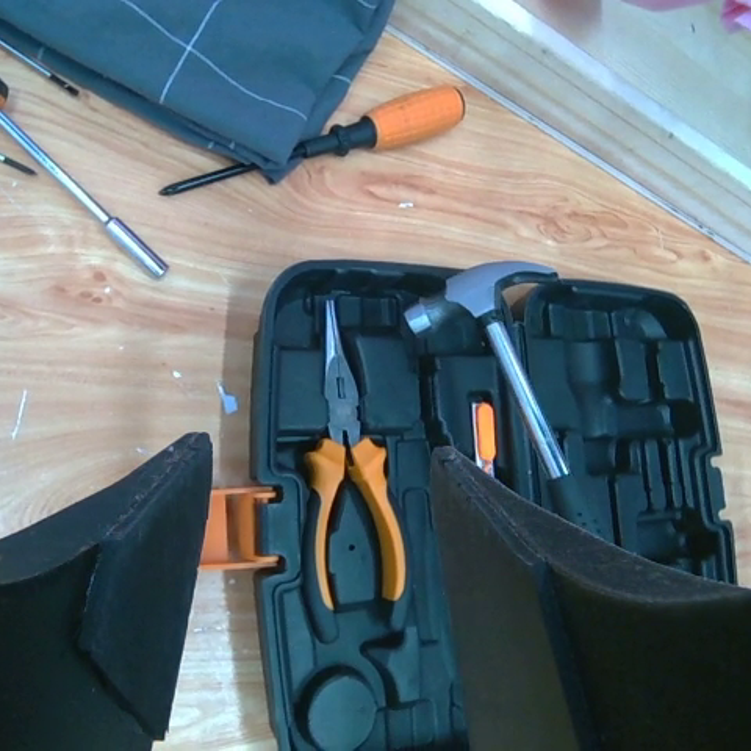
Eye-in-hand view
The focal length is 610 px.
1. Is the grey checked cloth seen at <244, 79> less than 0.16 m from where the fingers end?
No
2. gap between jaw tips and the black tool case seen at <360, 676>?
Roughly 0.186 m
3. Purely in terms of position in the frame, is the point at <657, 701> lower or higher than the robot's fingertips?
Lower
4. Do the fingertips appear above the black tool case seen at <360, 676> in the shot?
Yes
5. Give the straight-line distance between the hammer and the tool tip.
Roughly 0.171 m
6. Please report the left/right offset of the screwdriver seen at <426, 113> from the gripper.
0.054 m to the right
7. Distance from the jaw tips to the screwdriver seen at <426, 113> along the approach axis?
Roughly 0.259 m
